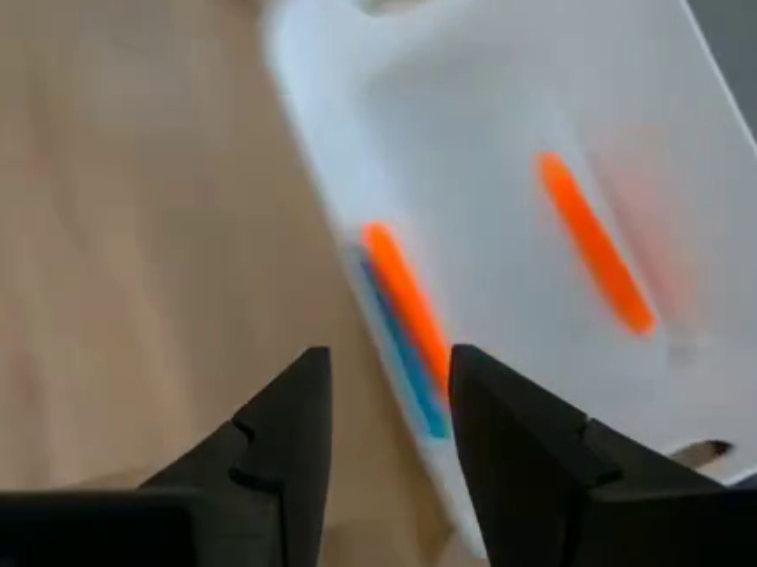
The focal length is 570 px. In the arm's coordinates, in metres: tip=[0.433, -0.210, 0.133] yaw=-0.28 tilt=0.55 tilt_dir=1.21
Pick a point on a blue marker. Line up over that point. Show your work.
Blue marker: at (406, 357)
Where the gripper would land: (350, 376)
Offset right in the picture: about 0.023 m
Offset up in the picture: about 0.008 m
Picture right, in the arm's axes = (cos(yaw), sin(yaw)) = (cos(-0.28), sin(-0.28)) = (0.961, -0.276)
Picture up, in the arm's axes = (-sin(yaw), cos(yaw)) = (0.276, 0.961)
Move = offset right * picture right + offset up * picture up = 0.023 * (0.961, -0.276) + 0.008 * (0.276, 0.961) = (0.024, 0.001) m
Target = tip + move = (0.433, -0.210) + (0.024, 0.001) = (0.457, -0.209) m
Length of the move = sqrt(0.024^2 + 0.001^2) = 0.024 m
Lined up to begin with (within 0.02 m)? 0.024 >= 0.02, so no
